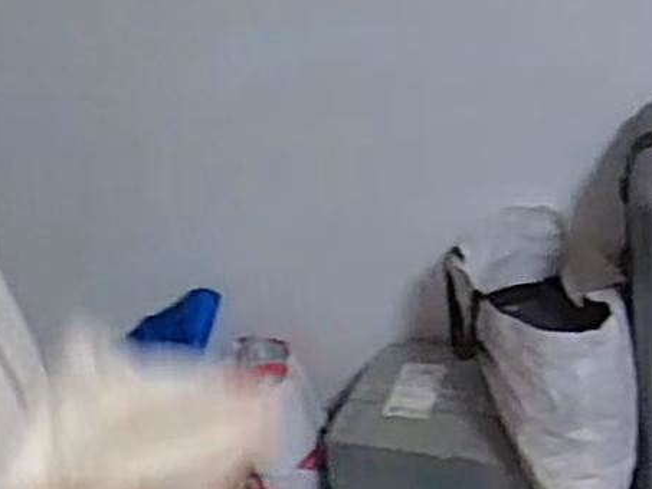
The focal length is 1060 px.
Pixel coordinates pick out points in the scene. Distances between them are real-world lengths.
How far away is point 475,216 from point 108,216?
0.674 meters

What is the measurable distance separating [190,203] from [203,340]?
0.252 m

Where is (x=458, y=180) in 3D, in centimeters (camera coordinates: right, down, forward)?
(24.7, -12.0, 198.5)

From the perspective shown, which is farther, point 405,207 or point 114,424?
point 405,207

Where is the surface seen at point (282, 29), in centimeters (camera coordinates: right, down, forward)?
(-6.7, -38.3, 201.2)

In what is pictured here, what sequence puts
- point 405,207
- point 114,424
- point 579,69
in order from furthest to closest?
point 405,207 → point 579,69 → point 114,424

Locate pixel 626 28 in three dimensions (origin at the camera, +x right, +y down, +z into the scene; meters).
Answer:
(0.500, -0.364, 1.750)

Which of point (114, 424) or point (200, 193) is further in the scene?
point (200, 193)

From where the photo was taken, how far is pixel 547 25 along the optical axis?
5.989 feet

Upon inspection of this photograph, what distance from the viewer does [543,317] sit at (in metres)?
1.648

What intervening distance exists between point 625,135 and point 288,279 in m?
0.705

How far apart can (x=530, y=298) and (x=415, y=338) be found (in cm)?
24.7

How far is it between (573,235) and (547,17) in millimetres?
384

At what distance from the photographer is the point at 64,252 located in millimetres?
2109

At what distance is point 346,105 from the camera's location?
2.017 meters

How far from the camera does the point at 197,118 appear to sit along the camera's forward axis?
6.746 ft

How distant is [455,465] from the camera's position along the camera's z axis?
1.789 m

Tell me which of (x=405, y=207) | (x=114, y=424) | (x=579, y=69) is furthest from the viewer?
(x=405, y=207)

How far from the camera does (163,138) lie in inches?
81.42

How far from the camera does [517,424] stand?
4.959 ft

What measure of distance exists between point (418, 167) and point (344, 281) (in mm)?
252

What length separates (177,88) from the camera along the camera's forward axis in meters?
2.069
